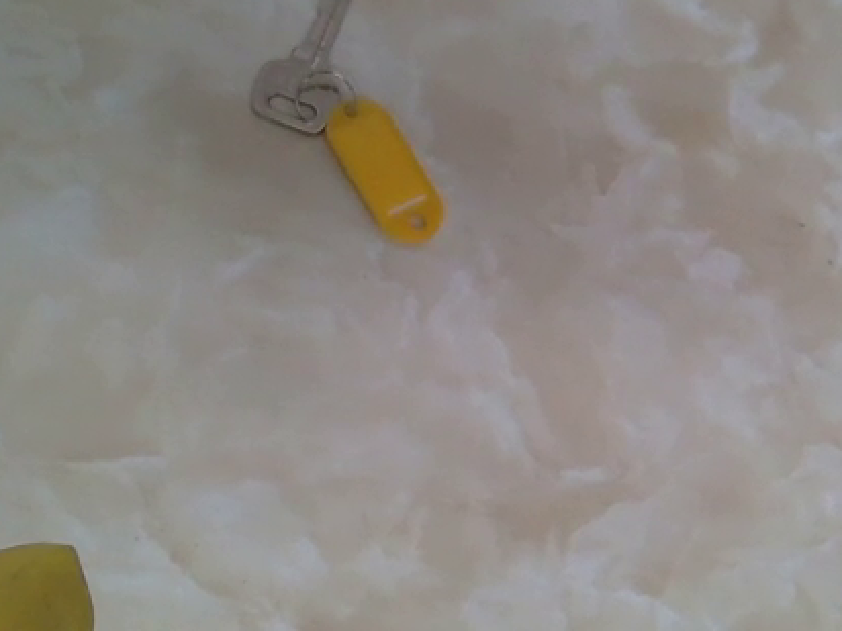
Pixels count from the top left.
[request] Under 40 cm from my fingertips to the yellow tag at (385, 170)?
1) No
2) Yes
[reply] 2)
